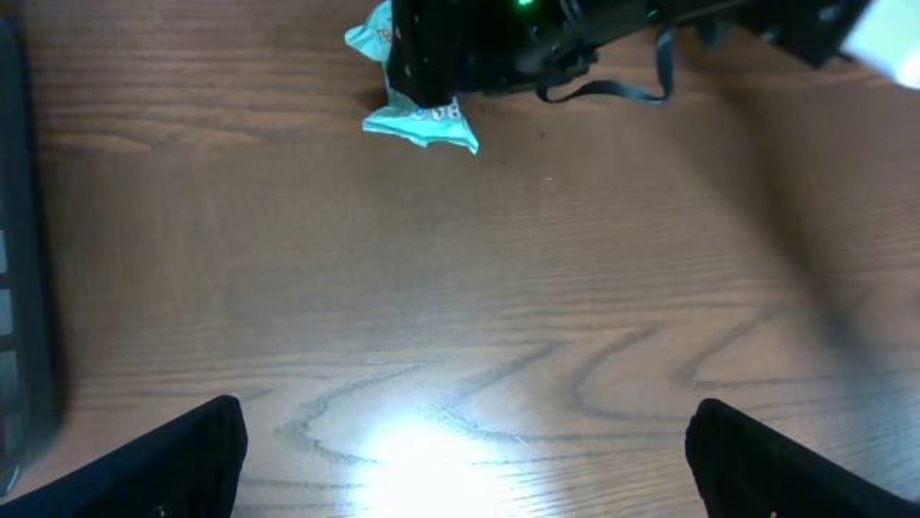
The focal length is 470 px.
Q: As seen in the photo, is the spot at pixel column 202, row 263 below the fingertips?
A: no
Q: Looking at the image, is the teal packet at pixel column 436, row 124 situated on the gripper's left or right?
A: left
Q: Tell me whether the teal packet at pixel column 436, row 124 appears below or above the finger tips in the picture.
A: above
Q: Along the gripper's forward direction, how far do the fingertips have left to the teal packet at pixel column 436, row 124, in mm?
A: 257mm
